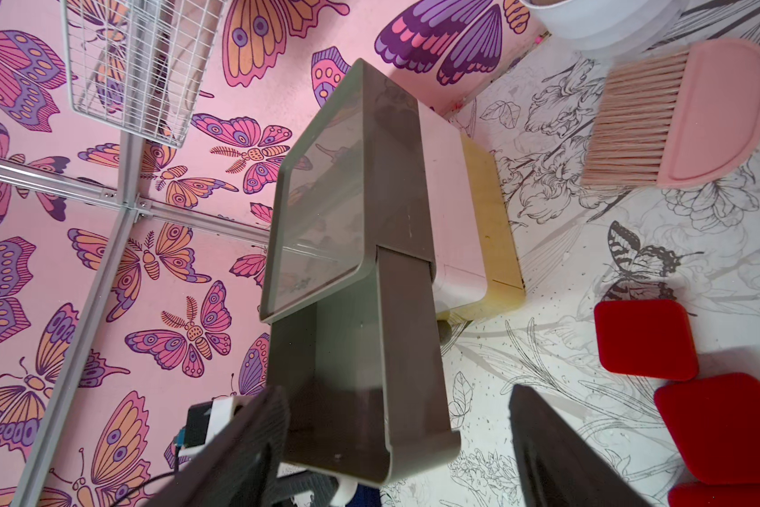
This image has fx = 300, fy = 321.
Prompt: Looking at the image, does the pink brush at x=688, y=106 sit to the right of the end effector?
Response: Yes.

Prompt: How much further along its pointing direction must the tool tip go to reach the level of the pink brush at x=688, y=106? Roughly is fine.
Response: 0.21 metres.

